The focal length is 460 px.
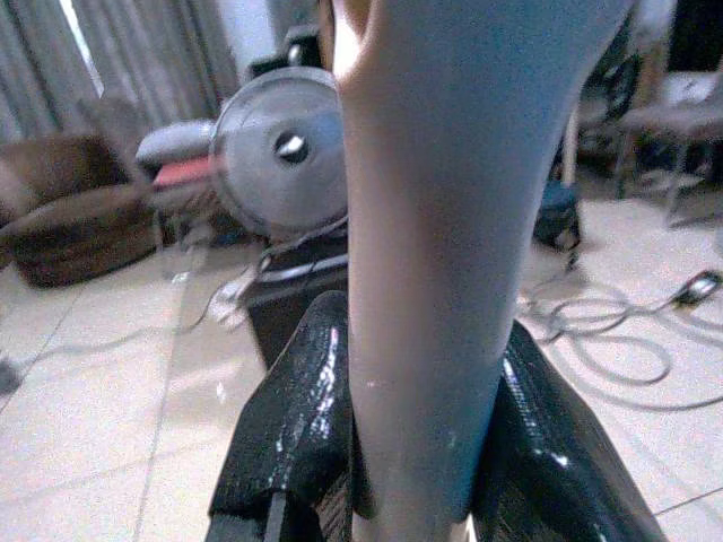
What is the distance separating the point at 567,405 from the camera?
61 mm

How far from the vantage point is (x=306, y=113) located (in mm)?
1118

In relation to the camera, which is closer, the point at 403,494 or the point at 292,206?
the point at 403,494

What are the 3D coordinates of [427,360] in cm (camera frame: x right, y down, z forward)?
(0.7, 1.0, 5.3)

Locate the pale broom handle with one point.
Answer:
(435, 225)

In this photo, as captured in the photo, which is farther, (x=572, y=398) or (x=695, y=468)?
(x=695, y=468)

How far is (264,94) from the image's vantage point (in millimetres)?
1117

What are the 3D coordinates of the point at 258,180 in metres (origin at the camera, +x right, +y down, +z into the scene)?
(-0.256, -0.222, 1.111)

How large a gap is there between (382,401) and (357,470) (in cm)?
1.5

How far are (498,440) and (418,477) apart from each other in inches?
0.46

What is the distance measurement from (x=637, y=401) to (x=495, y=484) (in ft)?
3.703

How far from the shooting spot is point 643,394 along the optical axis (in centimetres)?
101.2

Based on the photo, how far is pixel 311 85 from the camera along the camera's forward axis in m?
1.136

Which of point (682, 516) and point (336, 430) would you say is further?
point (682, 516)

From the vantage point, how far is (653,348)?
1.118 metres

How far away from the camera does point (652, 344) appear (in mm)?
1129

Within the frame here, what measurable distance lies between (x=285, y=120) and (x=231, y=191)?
21.5 centimetres

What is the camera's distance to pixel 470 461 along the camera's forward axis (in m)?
0.063
